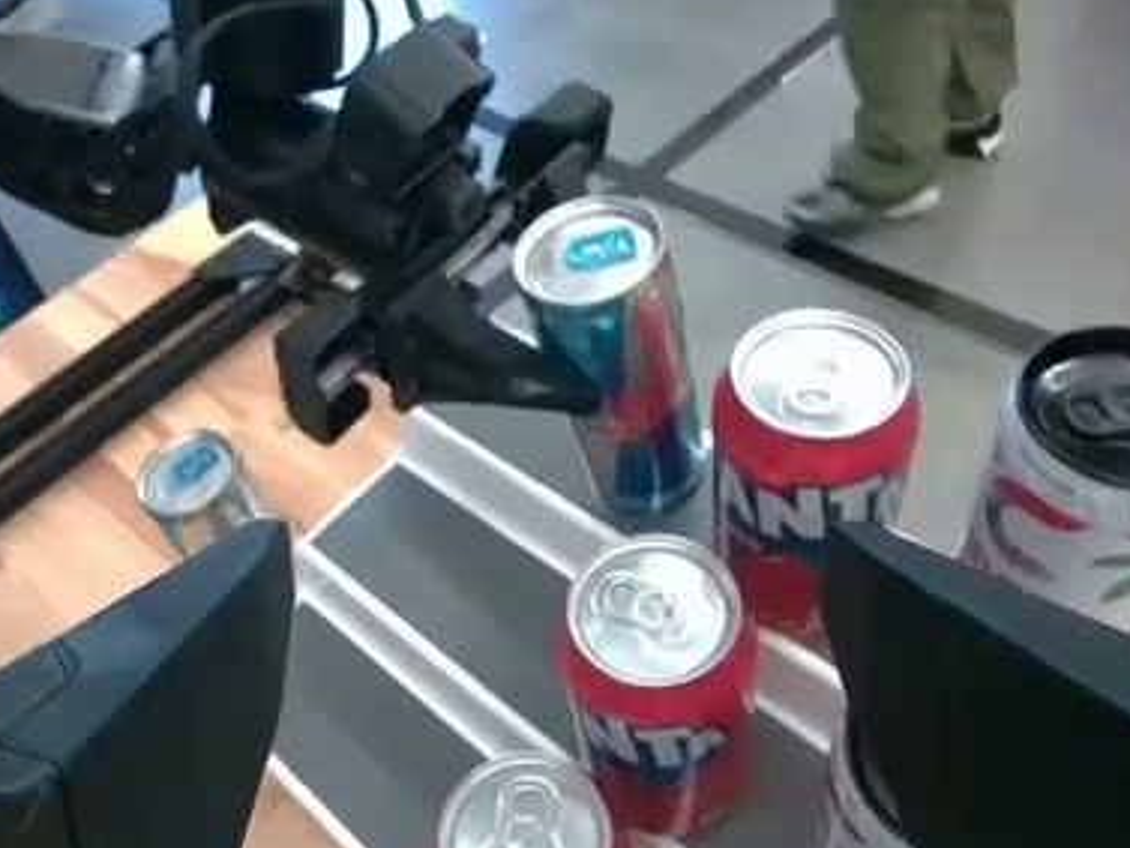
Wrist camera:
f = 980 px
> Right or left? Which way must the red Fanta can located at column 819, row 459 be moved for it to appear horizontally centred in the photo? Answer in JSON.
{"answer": "left"}
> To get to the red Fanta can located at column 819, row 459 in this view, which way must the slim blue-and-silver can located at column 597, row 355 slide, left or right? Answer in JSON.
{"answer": "right"}
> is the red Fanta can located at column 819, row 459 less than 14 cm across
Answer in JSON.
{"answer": true}
